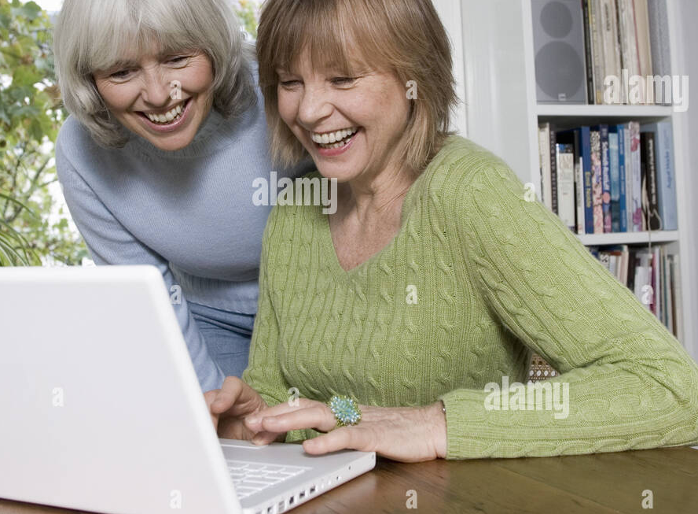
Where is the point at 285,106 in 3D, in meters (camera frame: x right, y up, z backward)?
(-0.09, 0.22, -1.35)

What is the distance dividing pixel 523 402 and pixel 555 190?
1836mm

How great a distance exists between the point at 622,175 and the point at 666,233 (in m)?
0.22

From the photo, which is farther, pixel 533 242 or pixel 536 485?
pixel 533 242

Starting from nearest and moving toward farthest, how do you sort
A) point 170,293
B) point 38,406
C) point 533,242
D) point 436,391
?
point 38,406, point 533,242, point 436,391, point 170,293

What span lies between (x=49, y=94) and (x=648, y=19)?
192cm

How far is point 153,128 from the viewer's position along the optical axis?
1513 millimetres

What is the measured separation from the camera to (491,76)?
111 inches

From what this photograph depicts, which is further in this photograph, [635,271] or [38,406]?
[635,271]

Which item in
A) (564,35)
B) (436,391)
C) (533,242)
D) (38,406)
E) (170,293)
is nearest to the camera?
(38,406)

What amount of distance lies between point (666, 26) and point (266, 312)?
1.91 m

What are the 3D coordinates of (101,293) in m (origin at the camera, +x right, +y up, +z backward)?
(-0.18, -0.03, -0.67)

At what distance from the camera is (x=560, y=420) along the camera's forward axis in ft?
3.27

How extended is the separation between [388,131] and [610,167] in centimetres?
168

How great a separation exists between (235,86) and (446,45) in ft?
1.46

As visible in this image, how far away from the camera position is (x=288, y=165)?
1544 mm

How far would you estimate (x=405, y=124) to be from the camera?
4.40 feet

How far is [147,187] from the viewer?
173cm

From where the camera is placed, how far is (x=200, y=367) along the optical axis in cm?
169

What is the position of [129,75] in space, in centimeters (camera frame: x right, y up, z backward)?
(-35, 29, -146)

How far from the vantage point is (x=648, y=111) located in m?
2.83

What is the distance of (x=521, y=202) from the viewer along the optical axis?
1.14 metres

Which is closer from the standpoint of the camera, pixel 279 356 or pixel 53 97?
pixel 279 356
